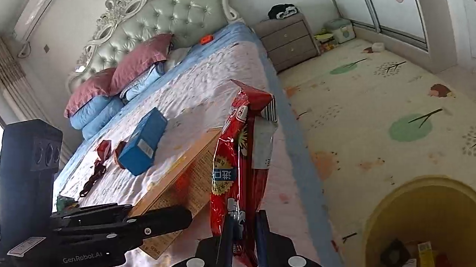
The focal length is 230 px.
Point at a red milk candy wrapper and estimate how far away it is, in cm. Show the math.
Pixel: (243, 150)
Opposite edges: (212, 170), (266, 178)
Size in the image = √((266 - 212)² + (178 - 170)²) = 55 px
Physical size ≈ 2.8 cm
Depth = focal length × physical size / size in the image = 230 × 2.8 / 55 = 11.7 cm
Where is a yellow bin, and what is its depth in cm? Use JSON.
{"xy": [415, 209], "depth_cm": 37.9}
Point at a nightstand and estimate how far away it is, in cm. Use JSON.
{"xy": [287, 38], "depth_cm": 158.1}
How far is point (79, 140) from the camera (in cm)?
218.1
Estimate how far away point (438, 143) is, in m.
0.61
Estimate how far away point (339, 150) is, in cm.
86.7
